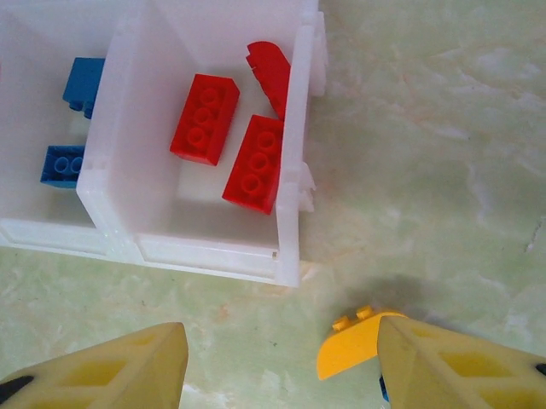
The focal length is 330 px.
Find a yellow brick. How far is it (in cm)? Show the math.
Position in the image: (349, 346)
Endpoints: (348, 315), (368, 358)
Apparent size = sqrt((368 - 348)^2 + (358 - 315)^2) = 47 px
Real size: about 2.6 cm
Depth = focal length * real size / apparent size = 330 * 2.6 / 47 = 18.3 cm
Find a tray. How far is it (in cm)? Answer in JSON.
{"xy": [293, 128], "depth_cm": 17.2}
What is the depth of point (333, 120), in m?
0.25
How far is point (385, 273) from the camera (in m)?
0.22
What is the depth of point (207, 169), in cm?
26.1
